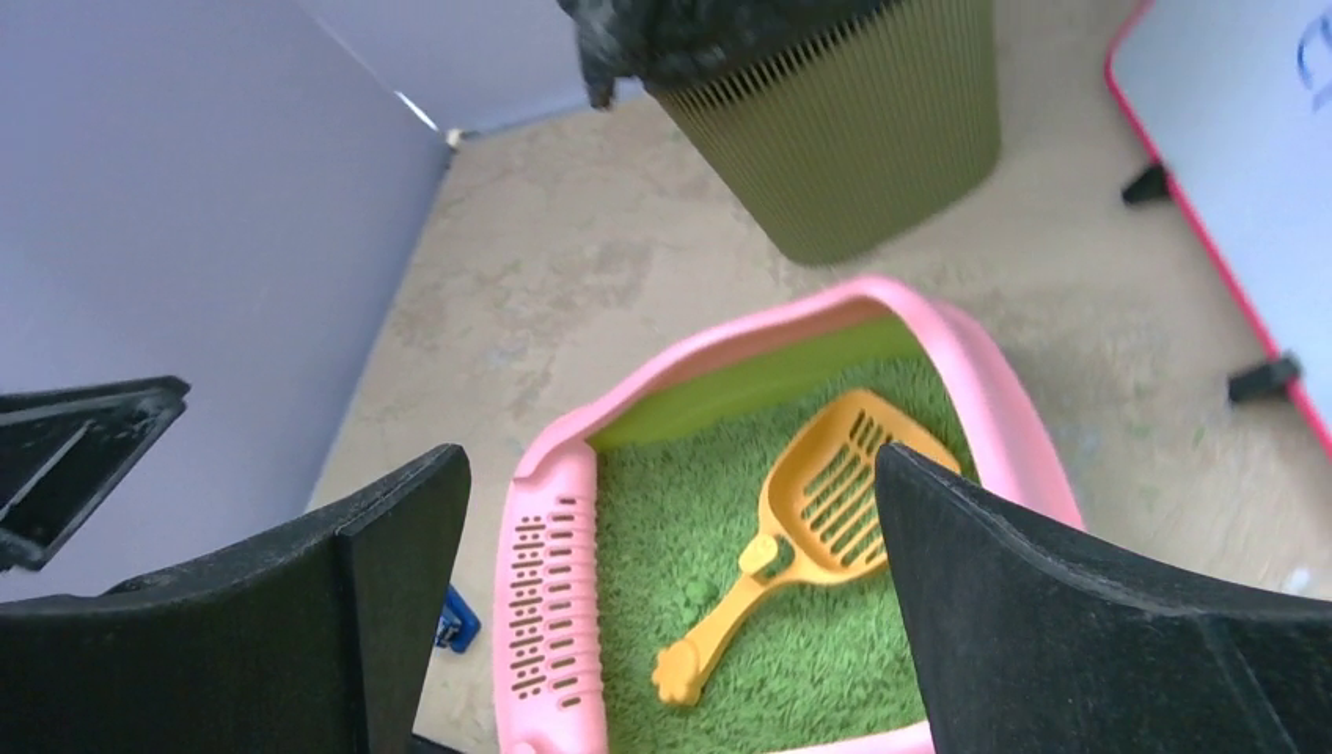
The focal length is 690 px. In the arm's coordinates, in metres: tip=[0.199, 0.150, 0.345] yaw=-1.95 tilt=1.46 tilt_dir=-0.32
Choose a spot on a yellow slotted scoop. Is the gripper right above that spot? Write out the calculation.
Yellow slotted scoop: at (816, 498)
Where the gripper would land: (938, 671)
Error right in the image ≈ -0.056 m
Error up in the image ≈ 0.110 m
Image right, in the arm's axes = (cos(yaw), sin(yaw)) = (cos(-1.95), sin(-1.95)) = (-0.370, -0.929)
Image up, in the arm's axes = (-sin(yaw), cos(yaw)) = (0.929, -0.370)
Move = error right · image right + error up · image up = -0.056 · (-0.370, -0.929) + 0.110 · (0.929, -0.370) = (0.123, 0.011) m
Goal = tip + move = (0.199, 0.150) + (0.123, 0.011) = (0.322, 0.161) m
Length of the move = √(0.123² + 0.011²) = 0.123 m
Lined up (within 0.02 m)? 0.123 ≥ 0.02, so no
